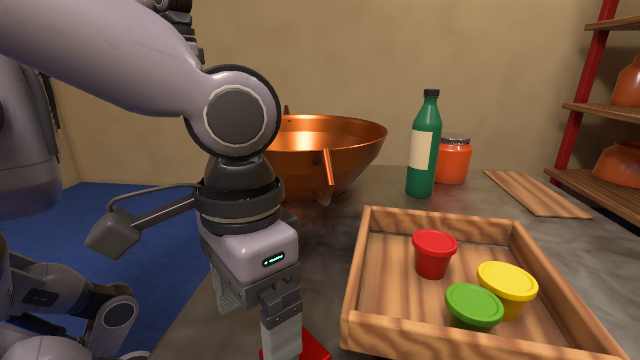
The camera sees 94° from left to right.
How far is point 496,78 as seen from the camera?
2.27 m

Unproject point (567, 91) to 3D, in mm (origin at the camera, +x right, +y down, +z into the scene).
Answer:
(1857, -664, 2250)

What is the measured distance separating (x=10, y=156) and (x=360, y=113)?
7.345 feet

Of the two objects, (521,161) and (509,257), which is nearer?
(509,257)

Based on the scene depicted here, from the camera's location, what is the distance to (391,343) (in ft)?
1.04

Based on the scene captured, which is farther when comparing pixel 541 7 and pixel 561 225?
pixel 541 7

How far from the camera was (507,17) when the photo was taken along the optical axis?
6.983 ft

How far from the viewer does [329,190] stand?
0.50m

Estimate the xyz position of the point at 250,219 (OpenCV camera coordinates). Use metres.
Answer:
(-0.050, 0.028, 0.216)

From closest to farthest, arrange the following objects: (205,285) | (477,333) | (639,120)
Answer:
(477,333) < (205,285) < (639,120)

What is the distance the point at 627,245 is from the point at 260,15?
2.46m

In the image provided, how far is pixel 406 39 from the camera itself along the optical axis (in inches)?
88.58

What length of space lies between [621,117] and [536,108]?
0.72 m

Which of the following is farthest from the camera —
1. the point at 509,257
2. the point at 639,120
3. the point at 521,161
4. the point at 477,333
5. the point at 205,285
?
the point at 521,161

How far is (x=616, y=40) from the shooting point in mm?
2103

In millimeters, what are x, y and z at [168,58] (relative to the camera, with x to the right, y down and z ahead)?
(-85, -68, 168)

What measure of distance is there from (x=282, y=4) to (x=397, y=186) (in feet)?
6.65

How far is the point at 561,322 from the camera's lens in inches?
14.12

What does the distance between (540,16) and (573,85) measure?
573 mm

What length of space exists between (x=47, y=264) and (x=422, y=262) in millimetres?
948

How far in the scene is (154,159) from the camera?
2850 mm

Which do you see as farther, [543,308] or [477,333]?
[543,308]

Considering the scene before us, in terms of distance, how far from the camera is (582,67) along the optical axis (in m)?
2.18
